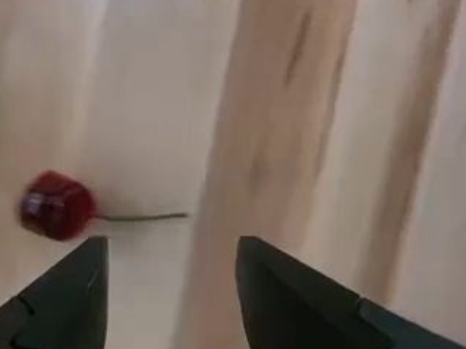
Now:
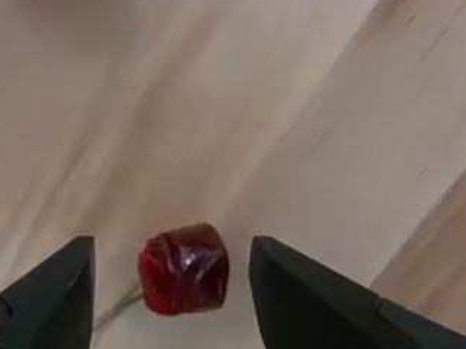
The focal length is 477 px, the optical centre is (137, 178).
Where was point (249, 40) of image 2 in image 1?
[39, 29]
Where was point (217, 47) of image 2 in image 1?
[19, 41]
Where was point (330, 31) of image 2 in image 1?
[92, 5]
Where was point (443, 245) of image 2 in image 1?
[243, 124]
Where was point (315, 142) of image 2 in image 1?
[118, 83]
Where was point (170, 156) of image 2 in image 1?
[18, 129]
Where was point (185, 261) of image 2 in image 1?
[56, 197]
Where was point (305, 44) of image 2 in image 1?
[79, 19]
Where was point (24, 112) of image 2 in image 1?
out of view
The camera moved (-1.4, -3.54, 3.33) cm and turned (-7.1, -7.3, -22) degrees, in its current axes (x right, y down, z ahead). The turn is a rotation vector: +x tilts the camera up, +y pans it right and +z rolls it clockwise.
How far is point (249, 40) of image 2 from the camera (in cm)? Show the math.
Match in image 1: (39, 29)
Lens distortion: small
With the camera's turn undone = (39, 29) rotated by (7.1, 7.3, 22) degrees = (173, -51)
Parallax in y = -51 − 40 = -91 px
Pixels from centre = -51 − 178 = -229 px
Depth = (focal length × move down − pixels from centre × move ahead) ÷ parallax = (477 × (-3.54) − (-229) × 3.33) ÷ (-91) = (-1688.58 − (-762.57)) ÷ (-91) = -926.01 ÷ (-91) = 10.2 cm
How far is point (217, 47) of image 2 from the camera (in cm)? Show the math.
Match in image 1: (19, 41)
Lens distortion: small
With the camera's turn undone = (19, 41) rotated by (7.1, 7.3, 22) degrees = (149, -46)
Parallax in y = -46 − 47 = -93 px
Pixels from centre = -46 − 178 = -224 px
Depth = (focal length × move down − pixels from centre × move ahead) ÷ parallax = (477 × (-3.54) − (-224) × 3.33) ÷ (-93) = (-1688.58 − (-745.92)) ÷ (-93) = -942.66 ÷ (-93) = 10.1 cm
